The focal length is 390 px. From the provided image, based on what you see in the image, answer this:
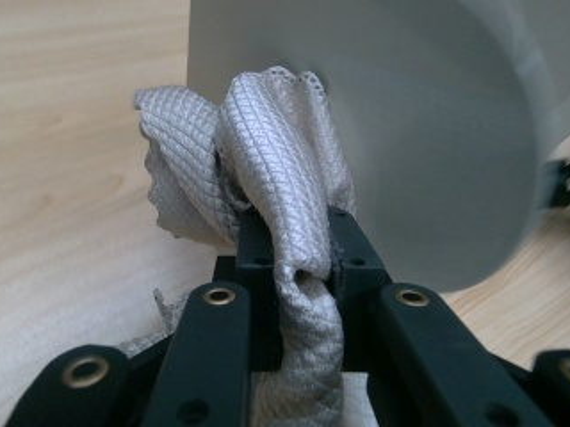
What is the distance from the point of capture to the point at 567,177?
29.6cm

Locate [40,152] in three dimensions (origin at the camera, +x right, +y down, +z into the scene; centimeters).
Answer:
(-15.3, -3.8, 22.9)

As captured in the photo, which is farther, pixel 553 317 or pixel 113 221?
pixel 553 317

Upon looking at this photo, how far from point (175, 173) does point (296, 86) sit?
4.7 cm

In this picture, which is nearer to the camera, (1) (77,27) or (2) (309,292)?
(2) (309,292)

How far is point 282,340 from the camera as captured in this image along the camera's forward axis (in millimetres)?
82

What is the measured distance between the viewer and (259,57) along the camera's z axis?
139mm

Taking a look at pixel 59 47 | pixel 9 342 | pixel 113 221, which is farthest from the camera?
pixel 59 47

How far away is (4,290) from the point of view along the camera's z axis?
0.179 meters

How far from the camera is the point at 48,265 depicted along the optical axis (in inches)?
7.54

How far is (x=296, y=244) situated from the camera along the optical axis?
80 millimetres

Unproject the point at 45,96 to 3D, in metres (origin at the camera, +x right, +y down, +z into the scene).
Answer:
(-0.166, -0.081, 0.255)

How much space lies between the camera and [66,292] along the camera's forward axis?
0.612ft

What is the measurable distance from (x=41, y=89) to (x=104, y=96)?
4.2 cm

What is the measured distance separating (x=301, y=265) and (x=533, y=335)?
23.2cm

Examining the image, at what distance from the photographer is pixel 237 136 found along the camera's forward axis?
0.095m

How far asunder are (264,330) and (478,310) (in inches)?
8.22

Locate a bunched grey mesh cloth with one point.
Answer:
(269, 178)
